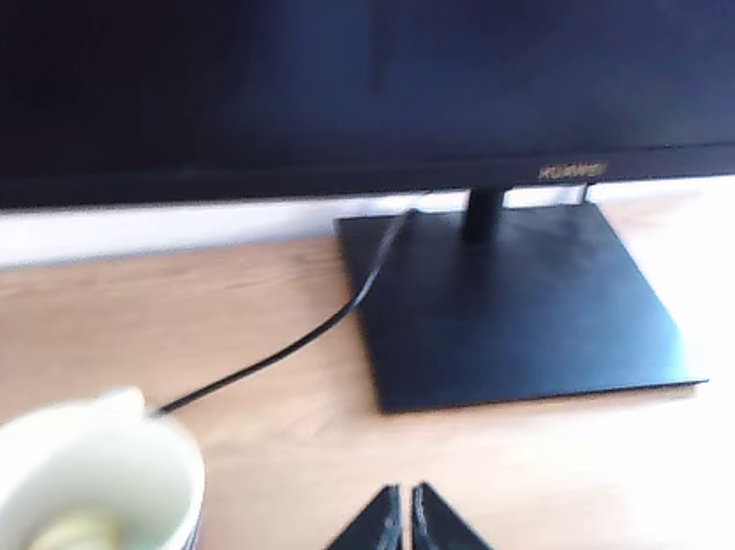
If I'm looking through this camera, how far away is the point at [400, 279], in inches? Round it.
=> 16
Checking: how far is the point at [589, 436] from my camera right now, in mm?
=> 336
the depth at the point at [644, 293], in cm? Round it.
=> 42
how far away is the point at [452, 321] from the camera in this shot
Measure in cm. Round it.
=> 39
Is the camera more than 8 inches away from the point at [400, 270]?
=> yes
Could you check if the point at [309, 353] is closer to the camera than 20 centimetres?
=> no
